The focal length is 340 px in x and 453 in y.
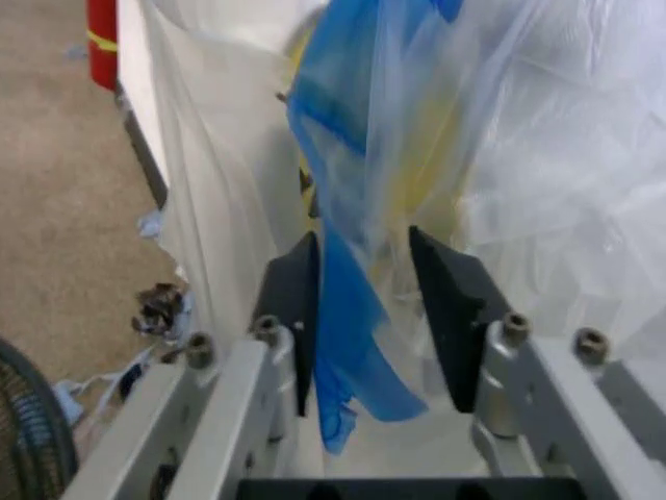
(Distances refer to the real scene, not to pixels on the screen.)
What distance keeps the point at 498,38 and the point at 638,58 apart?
5.7 centimetres

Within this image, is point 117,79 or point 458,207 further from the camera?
point 117,79

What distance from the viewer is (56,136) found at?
68.8cm

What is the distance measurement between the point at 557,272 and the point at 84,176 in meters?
0.780

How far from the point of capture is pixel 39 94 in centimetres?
74.5

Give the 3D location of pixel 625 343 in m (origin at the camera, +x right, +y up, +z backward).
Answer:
(0.143, -0.033, -0.162)

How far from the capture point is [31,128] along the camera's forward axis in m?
0.677

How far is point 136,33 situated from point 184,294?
0.420 m

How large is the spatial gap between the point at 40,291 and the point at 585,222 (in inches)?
25.64

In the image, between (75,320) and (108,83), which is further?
(108,83)

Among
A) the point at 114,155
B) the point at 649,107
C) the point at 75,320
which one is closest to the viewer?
the point at 649,107

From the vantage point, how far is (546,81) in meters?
0.164

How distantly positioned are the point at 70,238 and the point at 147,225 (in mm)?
120

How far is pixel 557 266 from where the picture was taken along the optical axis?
0.566 feet

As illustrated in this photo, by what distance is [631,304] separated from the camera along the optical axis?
0.159 m

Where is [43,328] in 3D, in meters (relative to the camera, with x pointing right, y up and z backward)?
(-0.404, -0.081, -0.470)

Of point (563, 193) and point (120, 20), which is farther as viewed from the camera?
point (120, 20)

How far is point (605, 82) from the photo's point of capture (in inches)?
6.03

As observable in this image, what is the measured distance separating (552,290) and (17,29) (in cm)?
122.0

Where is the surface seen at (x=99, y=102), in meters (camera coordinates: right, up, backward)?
(-0.557, 0.270, -0.808)

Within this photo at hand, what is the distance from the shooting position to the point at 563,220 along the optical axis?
0.553 ft

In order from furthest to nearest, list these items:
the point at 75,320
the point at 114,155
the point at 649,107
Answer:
1. the point at 114,155
2. the point at 75,320
3. the point at 649,107

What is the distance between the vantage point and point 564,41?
0.158 metres
